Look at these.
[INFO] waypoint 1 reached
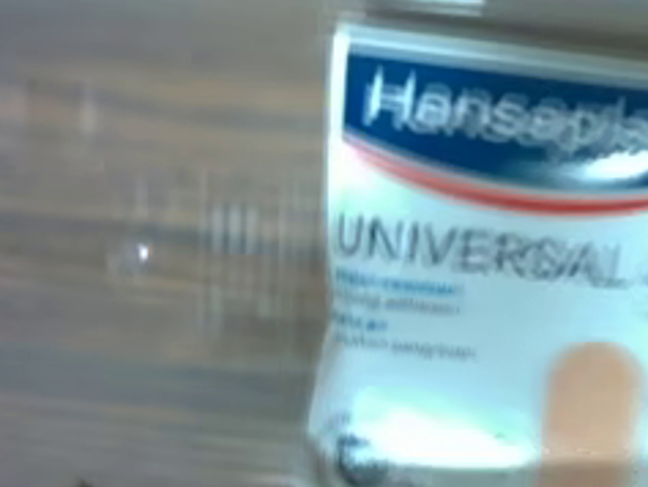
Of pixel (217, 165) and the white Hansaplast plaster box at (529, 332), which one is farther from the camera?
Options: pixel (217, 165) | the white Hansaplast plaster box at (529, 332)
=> pixel (217, 165)
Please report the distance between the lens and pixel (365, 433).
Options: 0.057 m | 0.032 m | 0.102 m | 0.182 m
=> 0.182 m
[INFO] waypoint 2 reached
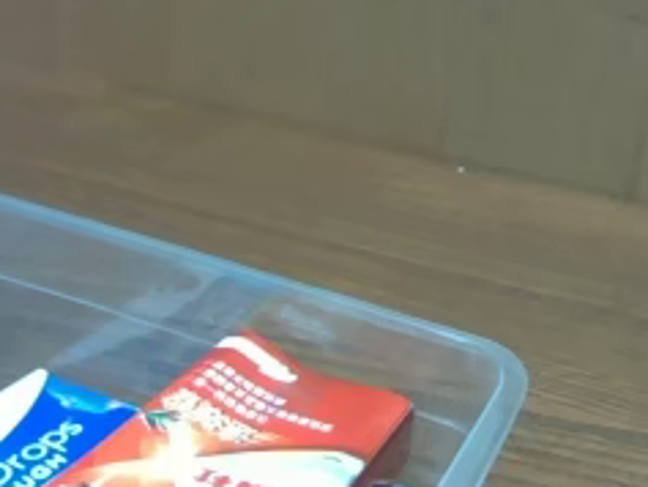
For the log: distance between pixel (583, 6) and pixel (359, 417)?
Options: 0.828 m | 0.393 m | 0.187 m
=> 0.393 m
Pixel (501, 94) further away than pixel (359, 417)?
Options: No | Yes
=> Yes
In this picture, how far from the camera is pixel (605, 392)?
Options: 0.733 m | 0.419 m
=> 0.419 m
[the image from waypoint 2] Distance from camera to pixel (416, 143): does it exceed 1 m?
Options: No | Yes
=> No
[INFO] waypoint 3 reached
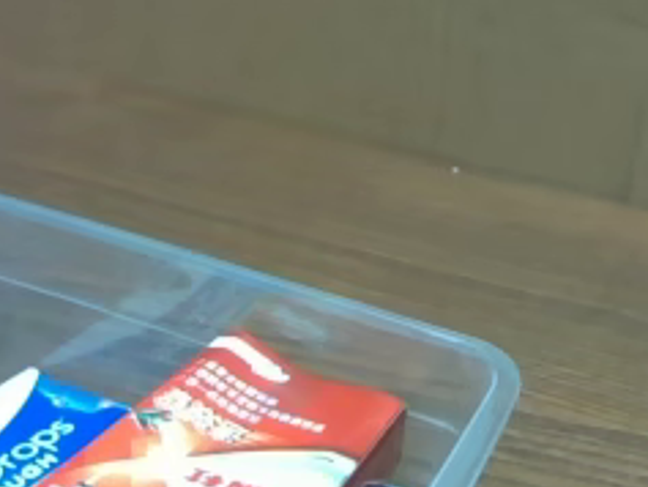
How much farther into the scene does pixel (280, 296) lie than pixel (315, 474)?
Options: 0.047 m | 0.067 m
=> 0.047 m
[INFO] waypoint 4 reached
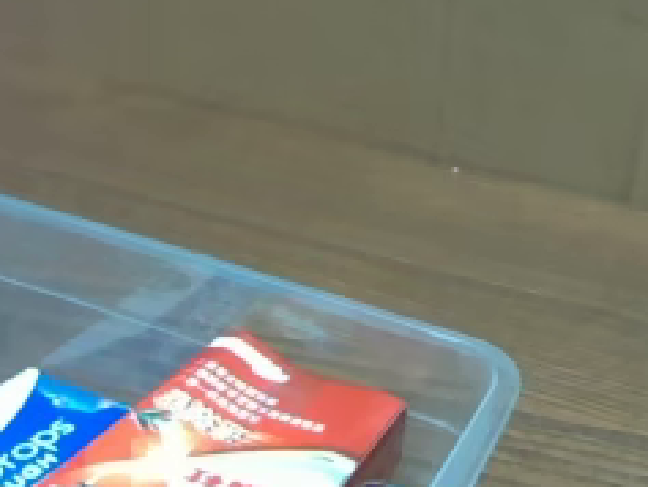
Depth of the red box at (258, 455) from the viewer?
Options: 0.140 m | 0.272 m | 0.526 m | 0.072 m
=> 0.272 m
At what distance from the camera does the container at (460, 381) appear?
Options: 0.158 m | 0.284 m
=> 0.284 m
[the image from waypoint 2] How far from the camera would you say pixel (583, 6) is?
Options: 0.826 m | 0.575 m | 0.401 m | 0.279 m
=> 0.575 m
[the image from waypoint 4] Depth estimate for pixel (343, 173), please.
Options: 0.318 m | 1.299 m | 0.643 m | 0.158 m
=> 0.643 m
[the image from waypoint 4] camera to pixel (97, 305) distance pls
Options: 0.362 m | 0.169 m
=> 0.362 m
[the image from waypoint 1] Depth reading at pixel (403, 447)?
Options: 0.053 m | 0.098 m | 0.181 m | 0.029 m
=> 0.181 m
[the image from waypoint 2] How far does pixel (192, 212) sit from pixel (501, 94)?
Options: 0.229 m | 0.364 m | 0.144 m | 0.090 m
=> 0.229 m
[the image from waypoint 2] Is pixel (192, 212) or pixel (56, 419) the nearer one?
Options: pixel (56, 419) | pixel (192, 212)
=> pixel (56, 419)
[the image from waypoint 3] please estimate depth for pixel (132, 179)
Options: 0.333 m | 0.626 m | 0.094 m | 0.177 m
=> 0.626 m
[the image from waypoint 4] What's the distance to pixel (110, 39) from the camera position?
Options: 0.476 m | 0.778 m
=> 0.778 m
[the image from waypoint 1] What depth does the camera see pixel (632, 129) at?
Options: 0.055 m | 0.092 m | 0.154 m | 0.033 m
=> 0.154 m
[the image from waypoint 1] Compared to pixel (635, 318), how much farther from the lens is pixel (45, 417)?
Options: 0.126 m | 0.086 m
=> 0.086 m
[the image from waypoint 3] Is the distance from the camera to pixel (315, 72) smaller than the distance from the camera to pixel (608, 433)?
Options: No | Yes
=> No
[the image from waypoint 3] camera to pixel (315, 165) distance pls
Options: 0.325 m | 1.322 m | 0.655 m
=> 0.655 m
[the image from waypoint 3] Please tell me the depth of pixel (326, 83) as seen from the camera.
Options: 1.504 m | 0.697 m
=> 0.697 m
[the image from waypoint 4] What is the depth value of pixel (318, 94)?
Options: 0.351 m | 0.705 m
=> 0.705 m
